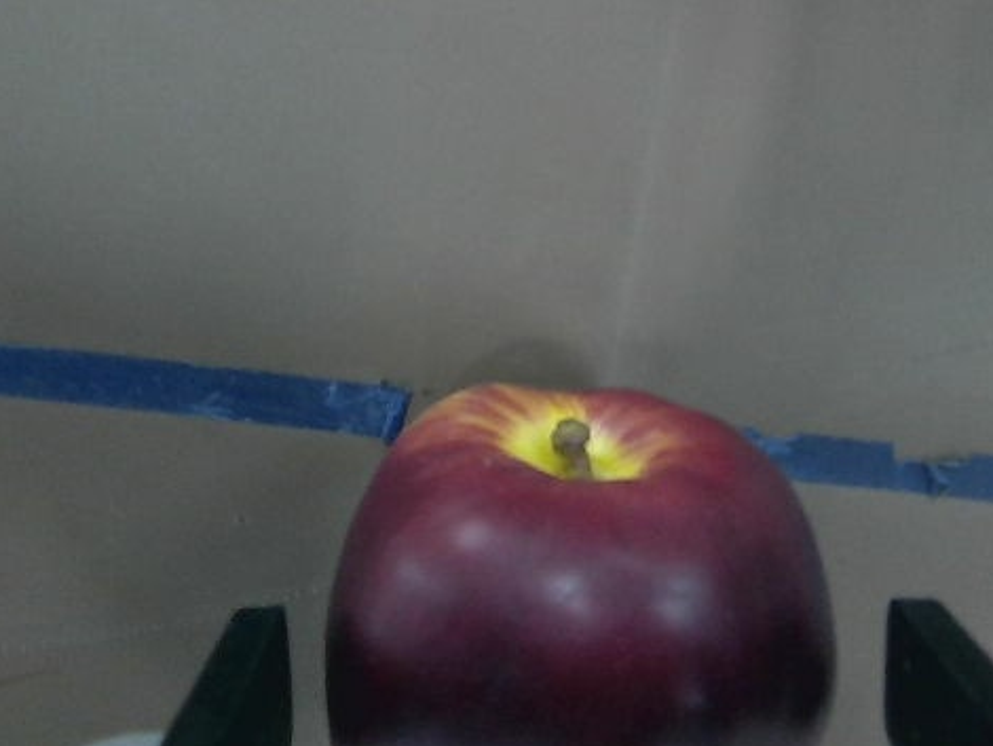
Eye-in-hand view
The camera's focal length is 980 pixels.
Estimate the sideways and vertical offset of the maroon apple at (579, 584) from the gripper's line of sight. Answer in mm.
3 mm to the left and 23 mm up should do it.
